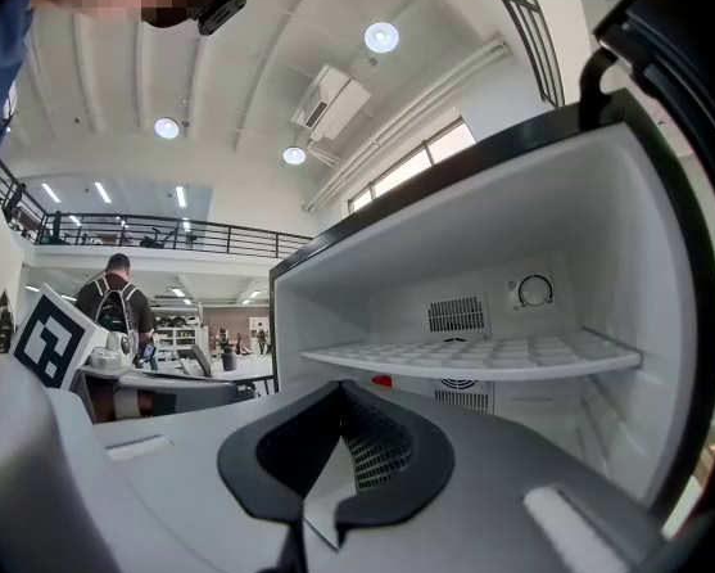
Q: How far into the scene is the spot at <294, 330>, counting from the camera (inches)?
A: 11.2
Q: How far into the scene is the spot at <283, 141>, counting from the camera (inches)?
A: 133.2
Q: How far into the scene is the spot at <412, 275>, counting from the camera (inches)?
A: 11.1
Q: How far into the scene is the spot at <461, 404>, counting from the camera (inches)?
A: 10.5
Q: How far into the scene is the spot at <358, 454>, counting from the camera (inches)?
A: 3.1
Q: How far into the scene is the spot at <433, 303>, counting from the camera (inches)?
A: 12.4
